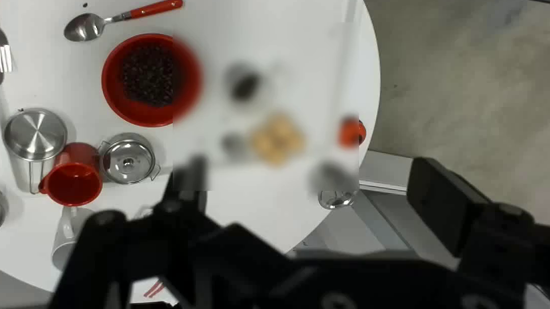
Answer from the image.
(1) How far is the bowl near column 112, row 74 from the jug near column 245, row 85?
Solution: 9.6 in
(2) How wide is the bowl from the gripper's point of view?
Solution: 6.5 in
